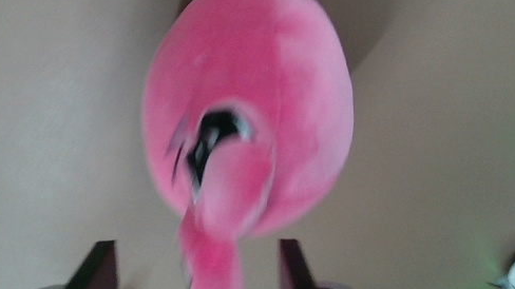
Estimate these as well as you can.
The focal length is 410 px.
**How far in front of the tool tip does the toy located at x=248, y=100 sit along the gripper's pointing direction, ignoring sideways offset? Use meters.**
0.048 m

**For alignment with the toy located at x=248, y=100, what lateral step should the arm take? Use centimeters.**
2.3 cm to the right

